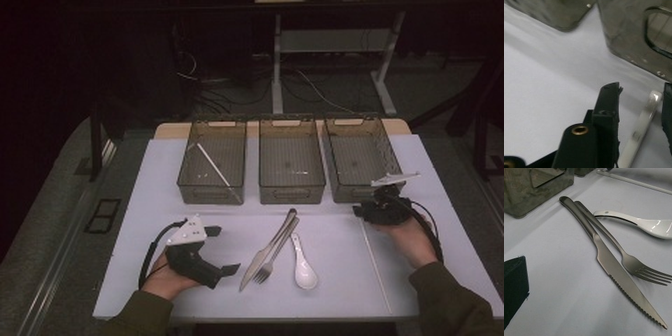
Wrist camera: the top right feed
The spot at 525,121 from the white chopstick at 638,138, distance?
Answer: About 8cm.
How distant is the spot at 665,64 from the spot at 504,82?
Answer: About 12cm.
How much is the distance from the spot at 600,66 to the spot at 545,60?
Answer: About 4cm.
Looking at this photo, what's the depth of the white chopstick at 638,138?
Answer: About 12cm.
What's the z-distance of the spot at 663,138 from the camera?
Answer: About 11cm.
